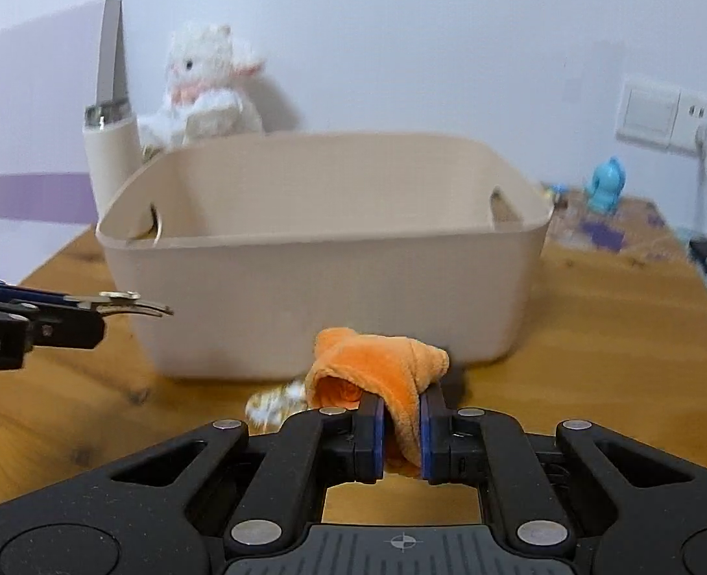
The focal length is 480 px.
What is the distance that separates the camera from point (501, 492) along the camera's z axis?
66mm

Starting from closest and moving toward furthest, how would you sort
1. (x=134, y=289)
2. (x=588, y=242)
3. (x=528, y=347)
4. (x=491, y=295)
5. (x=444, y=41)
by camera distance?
(x=134, y=289), (x=491, y=295), (x=528, y=347), (x=588, y=242), (x=444, y=41)

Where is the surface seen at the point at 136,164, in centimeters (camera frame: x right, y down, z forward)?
(-24.4, -13.4, 49.0)

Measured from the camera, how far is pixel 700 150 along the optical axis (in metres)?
0.556

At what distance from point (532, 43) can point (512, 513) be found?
65.1 cm

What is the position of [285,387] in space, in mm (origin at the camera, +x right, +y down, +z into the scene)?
(-47, 67, 322)

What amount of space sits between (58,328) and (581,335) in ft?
1.214

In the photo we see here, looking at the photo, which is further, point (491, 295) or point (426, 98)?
point (426, 98)

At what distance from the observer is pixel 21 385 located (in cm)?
32.2

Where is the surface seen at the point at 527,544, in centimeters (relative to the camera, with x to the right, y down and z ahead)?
(2.2, 3.3, 5.3)

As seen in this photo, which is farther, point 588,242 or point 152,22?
point 152,22

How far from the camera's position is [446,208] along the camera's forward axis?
459mm

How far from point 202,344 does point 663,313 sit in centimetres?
39.8

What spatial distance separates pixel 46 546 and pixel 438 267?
24.8 centimetres

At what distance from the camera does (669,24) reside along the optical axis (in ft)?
1.584

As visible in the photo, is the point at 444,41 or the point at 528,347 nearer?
the point at 528,347

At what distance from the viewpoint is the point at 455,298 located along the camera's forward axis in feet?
0.955

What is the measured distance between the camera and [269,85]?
0.681m

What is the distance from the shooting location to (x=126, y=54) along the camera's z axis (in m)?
0.698

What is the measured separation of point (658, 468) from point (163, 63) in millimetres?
829

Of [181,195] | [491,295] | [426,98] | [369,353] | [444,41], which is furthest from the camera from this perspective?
[426,98]

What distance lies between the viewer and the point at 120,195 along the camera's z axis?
1.063 ft

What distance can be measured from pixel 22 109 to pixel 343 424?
940 millimetres
